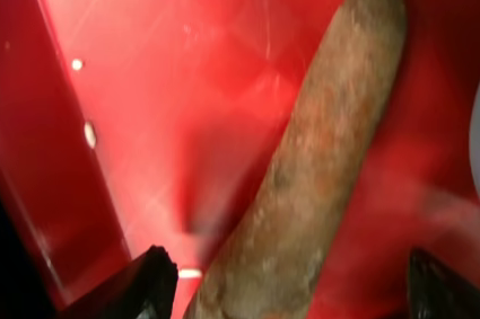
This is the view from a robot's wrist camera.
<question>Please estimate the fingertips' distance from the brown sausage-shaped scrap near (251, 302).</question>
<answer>16 millimeters</answer>
